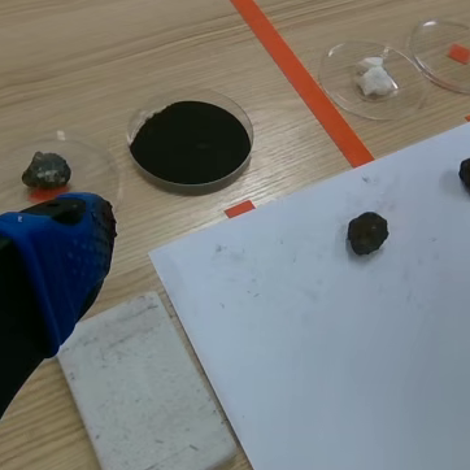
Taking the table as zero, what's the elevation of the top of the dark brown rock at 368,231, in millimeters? 17 millimeters.
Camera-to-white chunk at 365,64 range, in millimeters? 421 millimeters.
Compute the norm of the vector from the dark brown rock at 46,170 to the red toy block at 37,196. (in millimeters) 22 millimeters.
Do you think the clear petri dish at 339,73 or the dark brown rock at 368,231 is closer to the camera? The dark brown rock.
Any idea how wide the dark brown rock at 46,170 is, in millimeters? 27 millimeters.
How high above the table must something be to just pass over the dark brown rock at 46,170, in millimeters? 22 millimeters.
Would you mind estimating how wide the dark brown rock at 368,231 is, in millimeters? 28 millimeters.
